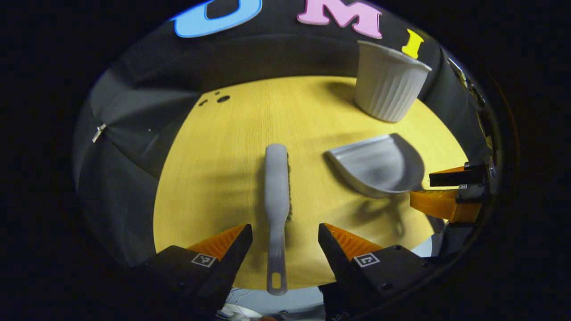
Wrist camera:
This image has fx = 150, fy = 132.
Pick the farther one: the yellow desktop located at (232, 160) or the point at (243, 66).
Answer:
The point at (243, 66)
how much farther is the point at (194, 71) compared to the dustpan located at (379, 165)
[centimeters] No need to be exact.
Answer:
Roughly 9 cm
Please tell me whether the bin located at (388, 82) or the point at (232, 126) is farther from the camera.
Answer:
The point at (232, 126)
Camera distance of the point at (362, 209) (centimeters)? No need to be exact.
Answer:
Roughly 21 cm
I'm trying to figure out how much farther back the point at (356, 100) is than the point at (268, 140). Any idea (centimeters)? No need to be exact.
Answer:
Roughly 5 cm
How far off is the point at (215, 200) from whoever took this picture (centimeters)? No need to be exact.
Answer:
Roughly 25 cm
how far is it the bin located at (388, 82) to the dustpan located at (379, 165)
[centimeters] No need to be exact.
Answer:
Roughly 24 cm
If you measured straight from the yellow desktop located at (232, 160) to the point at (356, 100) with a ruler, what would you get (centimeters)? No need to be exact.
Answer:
Roughly 42 cm
